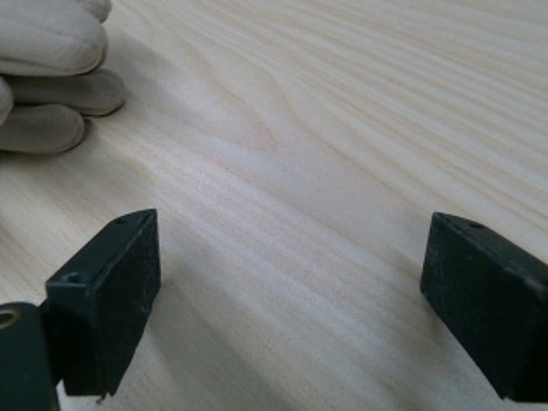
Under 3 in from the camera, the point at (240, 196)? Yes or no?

No.

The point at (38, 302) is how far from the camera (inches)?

Maybe 3.9 in.

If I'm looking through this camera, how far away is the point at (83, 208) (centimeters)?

Estimated at 11.5 cm.

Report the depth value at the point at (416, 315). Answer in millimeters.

Looks like 103 mm.

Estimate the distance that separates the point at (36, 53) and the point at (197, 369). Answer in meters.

I get 0.096 m.

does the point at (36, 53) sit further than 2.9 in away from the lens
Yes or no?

Yes.

